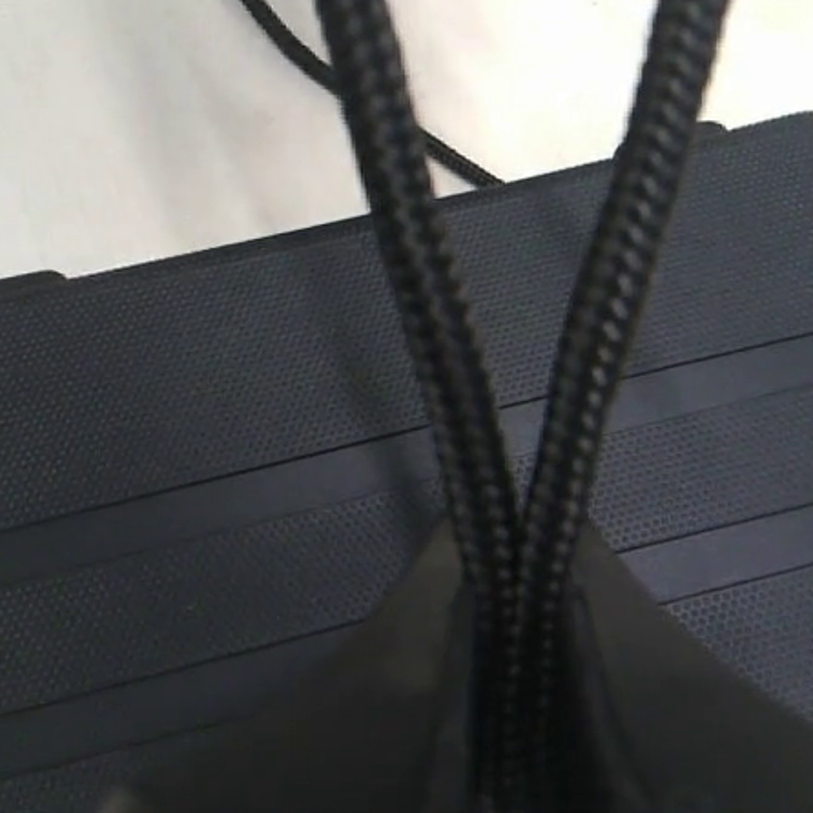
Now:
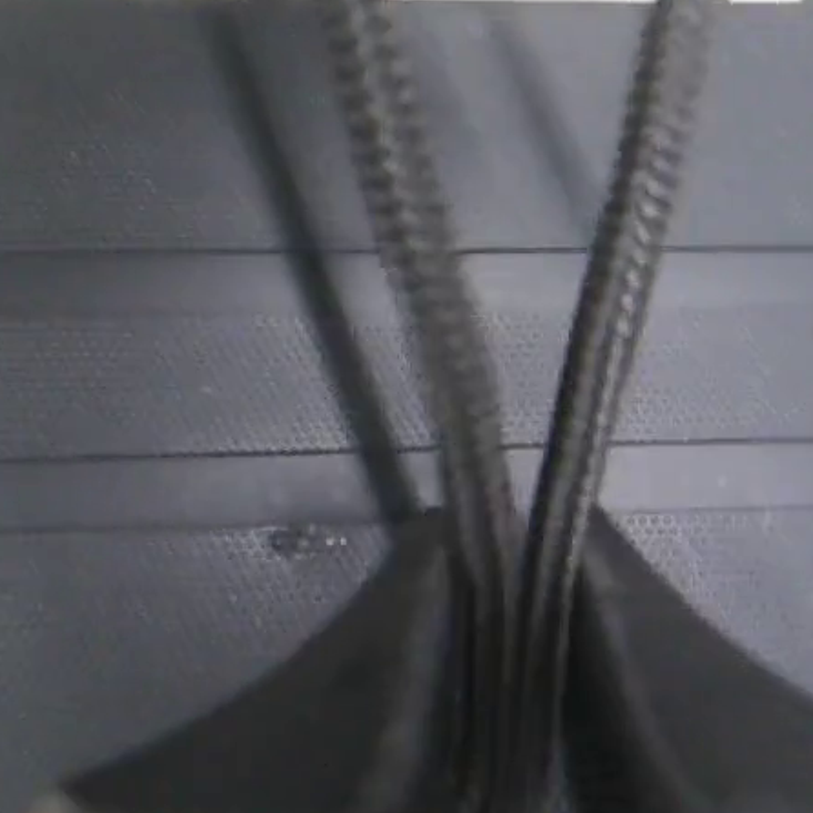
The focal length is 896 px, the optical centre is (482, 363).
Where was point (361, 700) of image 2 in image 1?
on the gripper
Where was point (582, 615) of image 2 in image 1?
on the gripper
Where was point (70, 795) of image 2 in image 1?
on the gripper
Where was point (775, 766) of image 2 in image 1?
on the gripper
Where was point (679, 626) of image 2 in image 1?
on the gripper
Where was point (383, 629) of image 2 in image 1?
on the gripper
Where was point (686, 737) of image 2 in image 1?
on the gripper
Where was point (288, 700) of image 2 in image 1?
on the gripper
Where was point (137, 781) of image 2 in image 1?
on the gripper
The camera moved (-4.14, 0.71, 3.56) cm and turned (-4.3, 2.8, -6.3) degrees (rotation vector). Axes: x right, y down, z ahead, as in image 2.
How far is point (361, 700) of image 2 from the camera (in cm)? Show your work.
Same point in image 1: it moves with the camera, so can't triangulate
Estimated depth ≈ 6.9 cm
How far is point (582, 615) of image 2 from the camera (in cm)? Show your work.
Same point in image 1: it moves with the camera, so can't triangulate
Estimated depth ≈ 9.3 cm
